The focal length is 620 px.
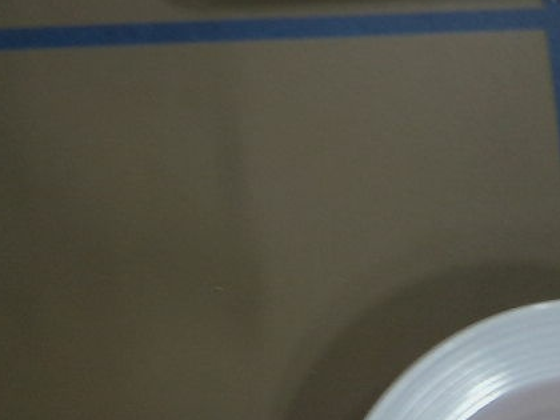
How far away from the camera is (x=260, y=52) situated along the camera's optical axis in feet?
0.976

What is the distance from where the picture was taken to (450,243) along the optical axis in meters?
0.287

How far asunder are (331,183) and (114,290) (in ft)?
0.369

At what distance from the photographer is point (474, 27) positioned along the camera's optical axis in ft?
0.978

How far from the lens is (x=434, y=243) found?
28.8 centimetres

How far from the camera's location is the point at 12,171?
11.51 inches

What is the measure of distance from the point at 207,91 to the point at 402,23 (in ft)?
0.323

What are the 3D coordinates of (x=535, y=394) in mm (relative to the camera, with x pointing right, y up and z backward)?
(107, -77, -261)

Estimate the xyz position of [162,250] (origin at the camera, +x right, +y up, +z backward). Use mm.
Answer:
(-55, -19, -288)

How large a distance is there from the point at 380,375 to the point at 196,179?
0.405ft

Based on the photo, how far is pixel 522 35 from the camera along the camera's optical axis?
298 mm

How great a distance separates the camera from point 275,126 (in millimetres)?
294

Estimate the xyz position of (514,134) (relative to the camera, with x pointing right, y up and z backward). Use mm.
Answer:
(109, 36, -293)

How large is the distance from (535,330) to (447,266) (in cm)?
4.6

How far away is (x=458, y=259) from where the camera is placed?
0.287 m

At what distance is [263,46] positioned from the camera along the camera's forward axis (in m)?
0.298

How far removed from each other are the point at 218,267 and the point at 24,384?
103 mm

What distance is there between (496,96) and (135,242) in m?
0.183
